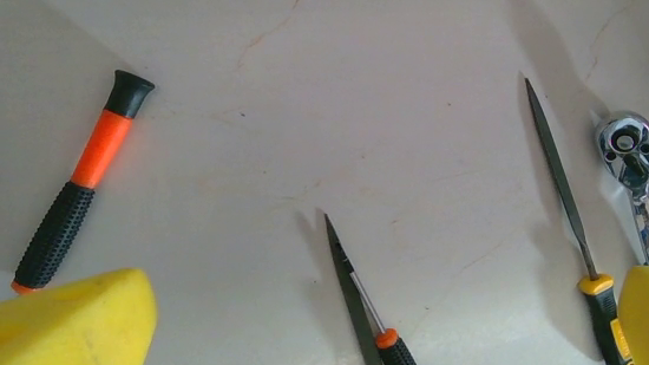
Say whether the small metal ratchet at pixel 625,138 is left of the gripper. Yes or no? No
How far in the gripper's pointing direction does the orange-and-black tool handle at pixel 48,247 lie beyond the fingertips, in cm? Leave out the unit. 6.9
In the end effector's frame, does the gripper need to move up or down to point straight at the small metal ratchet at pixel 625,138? down
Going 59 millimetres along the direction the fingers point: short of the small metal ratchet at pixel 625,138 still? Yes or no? Yes
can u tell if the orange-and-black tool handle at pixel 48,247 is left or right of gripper left
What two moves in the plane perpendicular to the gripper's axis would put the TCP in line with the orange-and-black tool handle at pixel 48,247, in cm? left 12.9, then down 4.9
